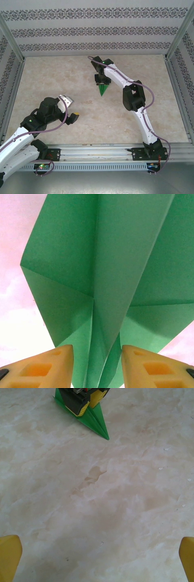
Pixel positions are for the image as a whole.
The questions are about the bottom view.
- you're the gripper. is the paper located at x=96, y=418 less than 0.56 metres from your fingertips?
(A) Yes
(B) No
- (A)
